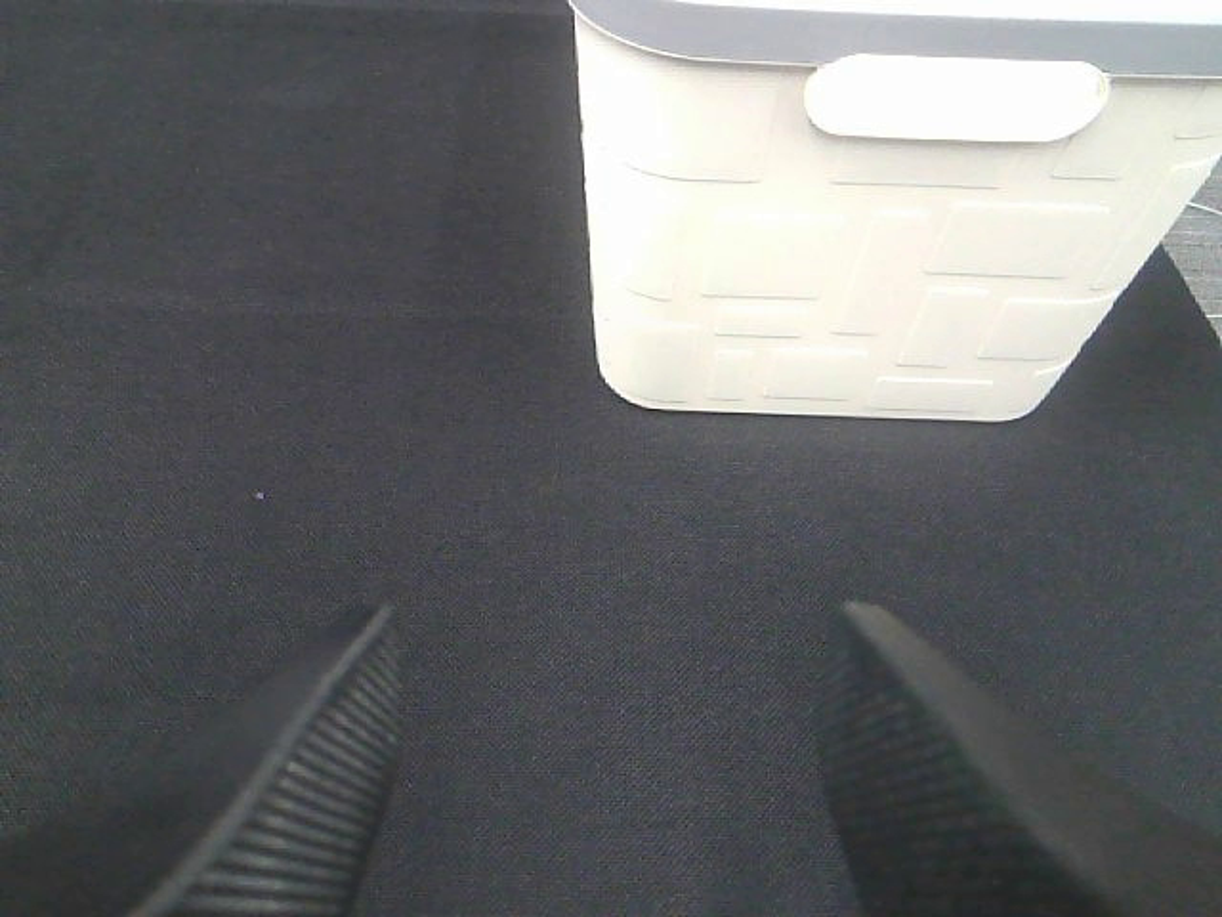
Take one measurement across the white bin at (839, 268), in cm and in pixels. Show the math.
True size ≈ 21.0 cm
Edges: (587, 211), (1182, 211)
Size in the image = 1182 - 587 = 595 px
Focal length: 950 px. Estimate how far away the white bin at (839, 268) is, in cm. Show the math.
Depth = focal length * true size / size in the image = 950 * 21.0 / 595 = 33.5 cm
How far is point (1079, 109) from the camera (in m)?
0.295
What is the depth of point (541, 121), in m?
0.591
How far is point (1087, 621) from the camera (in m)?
0.385
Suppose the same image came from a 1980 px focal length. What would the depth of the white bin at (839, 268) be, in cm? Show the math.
Depth = focal length * true size / size in the image = 1980 * 21.0 / 595 = 69.9 cm
